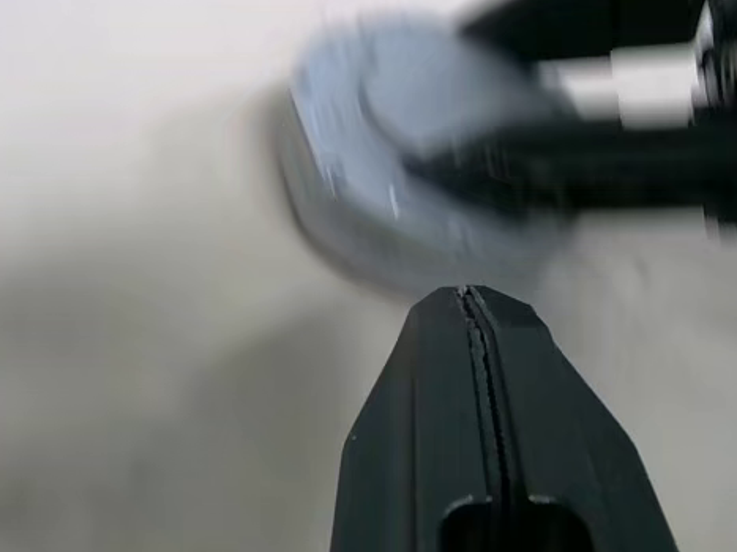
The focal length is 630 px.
(1) Who is nearer to the camera, point (x=668, y=212) or point (x=306, y=227)?
Solution: Point (x=668, y=212) sits closer.
(2) Who is nearer to the camera, point (x=46, y=486) or the lid located at (x=379, y=128)?
Solution: Point (x=46, y=486) sits closer.
(3) Say whether point (x=359, y=183) is located less than 35 centimetres from the camera that shot this.
Solution: Yes
(4) What's the depth of point (x=662, y=194) in this frame? (Unit: centimeters)
Solution: Around 13.1 centimetres.
